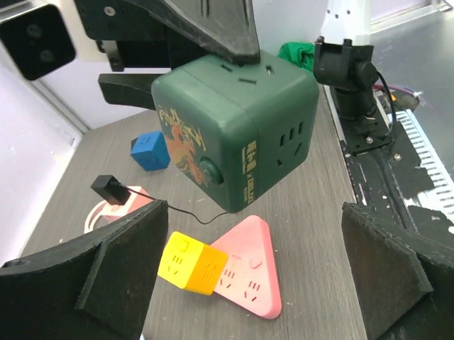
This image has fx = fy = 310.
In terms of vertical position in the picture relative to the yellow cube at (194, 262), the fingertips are further up.
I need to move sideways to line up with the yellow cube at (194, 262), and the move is 7.7 cm to the left.
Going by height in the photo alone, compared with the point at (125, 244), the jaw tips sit higher.
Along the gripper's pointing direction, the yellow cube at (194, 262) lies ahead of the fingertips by 7.3 cm.
